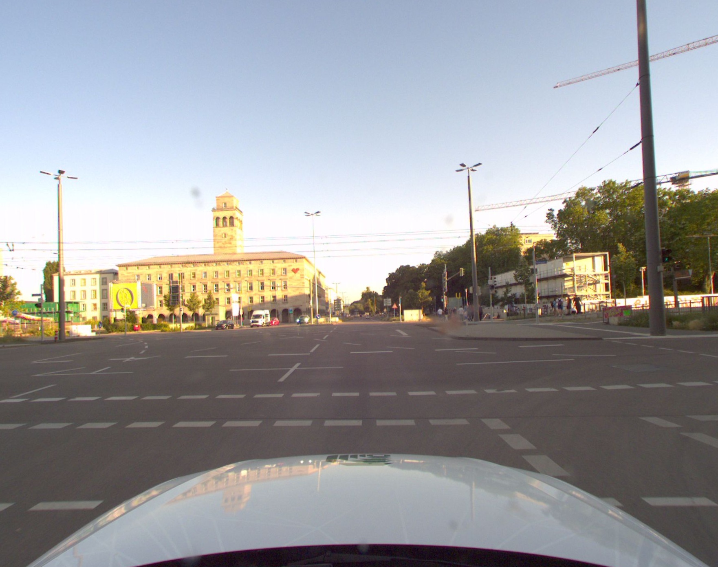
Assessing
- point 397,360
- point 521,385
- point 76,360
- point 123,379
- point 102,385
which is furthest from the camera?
point 76,360

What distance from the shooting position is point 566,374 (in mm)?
8277

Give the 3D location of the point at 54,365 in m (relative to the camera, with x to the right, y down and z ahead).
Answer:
(-10.48, 2.78, 13.29)

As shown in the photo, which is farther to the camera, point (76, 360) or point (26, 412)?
point (76, 360)

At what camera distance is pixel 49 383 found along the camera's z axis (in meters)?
9.17

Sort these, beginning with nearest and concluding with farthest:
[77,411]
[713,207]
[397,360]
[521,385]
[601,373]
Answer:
[77,411], [521,385], [601,373], [397,360], [713,207]

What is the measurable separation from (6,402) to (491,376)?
9478mm

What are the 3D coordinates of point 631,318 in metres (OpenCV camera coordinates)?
(14.55, 1.88, 21.29)

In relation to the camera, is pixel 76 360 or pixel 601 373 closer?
pixel 601 373

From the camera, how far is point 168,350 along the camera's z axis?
56.9 feet

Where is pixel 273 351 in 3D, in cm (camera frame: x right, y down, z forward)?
(-327, 257, 1490)

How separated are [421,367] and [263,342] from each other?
11.5m

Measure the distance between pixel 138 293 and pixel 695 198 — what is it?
90.1 m

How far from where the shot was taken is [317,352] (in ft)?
46.1

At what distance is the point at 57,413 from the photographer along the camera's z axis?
614 cm

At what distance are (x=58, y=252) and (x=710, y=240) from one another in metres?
80.6

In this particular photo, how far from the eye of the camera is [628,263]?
37.4 metres

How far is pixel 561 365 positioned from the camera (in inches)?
369

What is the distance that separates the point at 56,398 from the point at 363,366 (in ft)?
21.3

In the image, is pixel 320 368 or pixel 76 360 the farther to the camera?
pixel 76 360

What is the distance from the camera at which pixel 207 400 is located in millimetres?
6826

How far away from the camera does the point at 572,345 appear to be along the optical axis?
13.0 meters

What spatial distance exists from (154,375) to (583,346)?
12.8 metres
